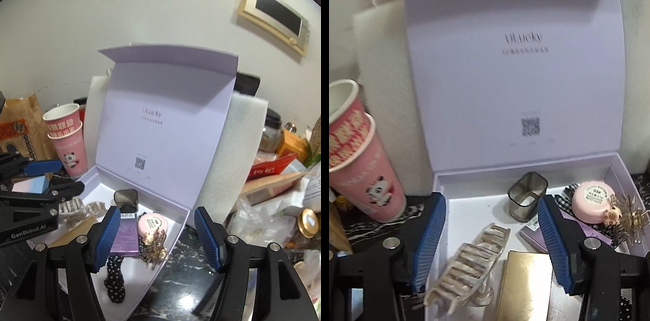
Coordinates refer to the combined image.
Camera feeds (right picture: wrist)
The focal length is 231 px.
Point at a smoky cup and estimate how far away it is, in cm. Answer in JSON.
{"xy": [527, 194], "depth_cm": 24.2}
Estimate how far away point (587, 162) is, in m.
0.258
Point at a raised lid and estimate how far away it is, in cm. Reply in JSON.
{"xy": [513, 54], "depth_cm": 20.9}
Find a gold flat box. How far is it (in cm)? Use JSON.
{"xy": [522, 298], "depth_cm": 16.8}
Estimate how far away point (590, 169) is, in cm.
26.8
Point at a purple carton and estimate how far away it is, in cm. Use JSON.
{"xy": [533, 233], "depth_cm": 23.3}
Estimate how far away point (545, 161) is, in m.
0.254
